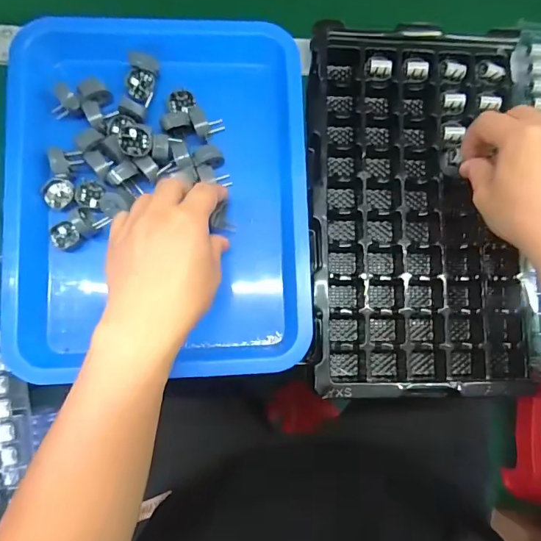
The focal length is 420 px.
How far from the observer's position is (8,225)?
38.9 cm

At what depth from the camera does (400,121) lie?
1.339ft

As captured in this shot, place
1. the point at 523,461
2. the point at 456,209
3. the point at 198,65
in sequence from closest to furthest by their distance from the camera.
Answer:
the point at 456,209, the point at 198,65, the point at 523,461

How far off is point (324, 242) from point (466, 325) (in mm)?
167

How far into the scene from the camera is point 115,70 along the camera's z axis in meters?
0.427

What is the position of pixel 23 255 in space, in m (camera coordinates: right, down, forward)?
(-0.215, -0.012, 0.390)

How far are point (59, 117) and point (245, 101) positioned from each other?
0.180 meters

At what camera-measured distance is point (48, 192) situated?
41.5 cm

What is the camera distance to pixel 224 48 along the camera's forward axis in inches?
17.13

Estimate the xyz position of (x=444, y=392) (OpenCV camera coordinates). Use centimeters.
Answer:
(16.8, 11.8, 38.2)

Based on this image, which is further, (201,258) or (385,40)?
(385,40)

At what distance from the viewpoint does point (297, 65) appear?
0.412 meters

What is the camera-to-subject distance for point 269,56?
435 mm

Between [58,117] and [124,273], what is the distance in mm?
210

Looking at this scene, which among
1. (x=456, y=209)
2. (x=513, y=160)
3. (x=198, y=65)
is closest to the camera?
(x=513, y=160)

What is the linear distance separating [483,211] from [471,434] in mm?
306

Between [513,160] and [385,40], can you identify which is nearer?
[513,160]

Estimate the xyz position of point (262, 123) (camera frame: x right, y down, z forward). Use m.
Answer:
(-0.007, -0.155, 0.457)

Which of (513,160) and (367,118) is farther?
(367,118)

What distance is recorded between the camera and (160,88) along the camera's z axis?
0.435 meters

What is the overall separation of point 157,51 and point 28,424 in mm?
369

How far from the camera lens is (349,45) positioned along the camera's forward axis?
420 millimetres

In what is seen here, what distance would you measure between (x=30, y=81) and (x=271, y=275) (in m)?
0.283
